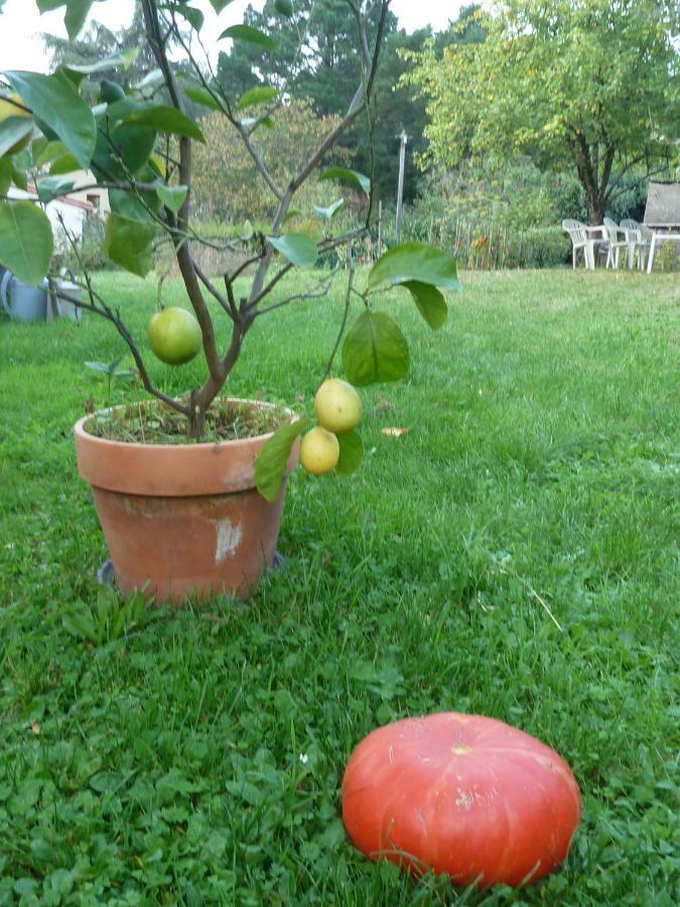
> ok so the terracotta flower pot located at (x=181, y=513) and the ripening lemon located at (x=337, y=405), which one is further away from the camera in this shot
the terracotta flower pot
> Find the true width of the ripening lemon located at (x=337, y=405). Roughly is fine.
7 centimeters
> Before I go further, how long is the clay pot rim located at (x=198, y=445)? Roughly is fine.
33 centimeters
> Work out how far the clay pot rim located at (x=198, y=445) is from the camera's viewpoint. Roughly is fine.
172 centimeters
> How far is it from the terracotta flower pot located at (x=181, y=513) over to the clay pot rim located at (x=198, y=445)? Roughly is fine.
11 centimeters
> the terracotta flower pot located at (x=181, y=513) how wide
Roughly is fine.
31 centimeters
